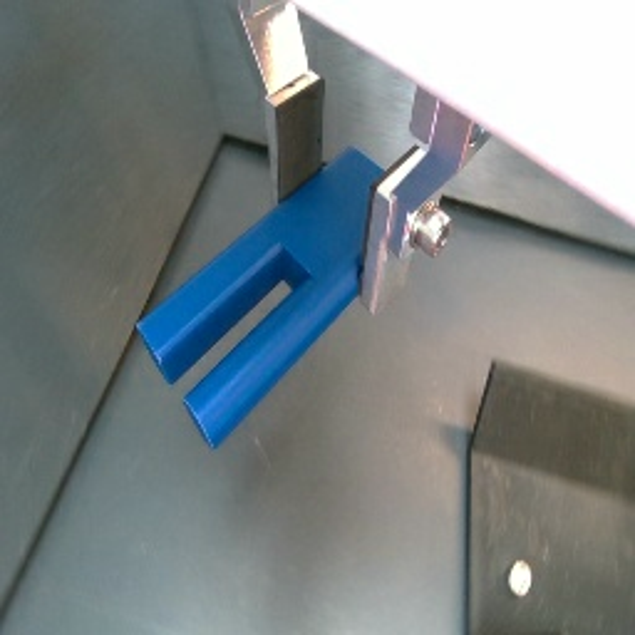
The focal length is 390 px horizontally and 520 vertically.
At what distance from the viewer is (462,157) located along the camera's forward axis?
0.110m

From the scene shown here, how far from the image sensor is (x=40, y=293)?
0.197m

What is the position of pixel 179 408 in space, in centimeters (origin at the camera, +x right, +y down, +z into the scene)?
(-7.5, 3.8, 22.3)

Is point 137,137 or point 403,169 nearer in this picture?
point 403,169

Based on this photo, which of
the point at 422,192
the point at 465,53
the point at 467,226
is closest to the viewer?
the point at 465,53

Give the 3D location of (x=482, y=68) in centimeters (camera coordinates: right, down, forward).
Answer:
(2.9, -3.2, 6.5)

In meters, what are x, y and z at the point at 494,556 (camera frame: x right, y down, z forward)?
(0.093, 0.089, 0.194)

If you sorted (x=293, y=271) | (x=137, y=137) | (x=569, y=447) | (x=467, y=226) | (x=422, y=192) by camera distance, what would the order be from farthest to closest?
(x=467, y=226)
(x=137, y=137)
(x=569, y=447)
(x=293, y=271)
(x=422, y=192)

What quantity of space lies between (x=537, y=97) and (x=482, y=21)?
0.013m

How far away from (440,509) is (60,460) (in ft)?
0.651

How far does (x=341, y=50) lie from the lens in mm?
291

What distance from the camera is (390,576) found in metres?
0.193

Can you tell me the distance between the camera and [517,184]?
28.8 cm

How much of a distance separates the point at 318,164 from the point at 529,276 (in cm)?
19.6

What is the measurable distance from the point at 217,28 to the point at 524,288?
0.275 metres

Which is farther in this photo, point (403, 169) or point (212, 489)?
point (212, 489)

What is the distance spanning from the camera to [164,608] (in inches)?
7.14

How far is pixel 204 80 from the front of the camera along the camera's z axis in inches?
11.93

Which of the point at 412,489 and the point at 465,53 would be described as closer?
the point at 465,53

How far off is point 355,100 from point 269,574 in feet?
0.817

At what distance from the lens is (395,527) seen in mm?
203

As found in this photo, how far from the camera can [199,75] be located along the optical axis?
11.78 inches

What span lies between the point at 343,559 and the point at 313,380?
7.7 centimetres
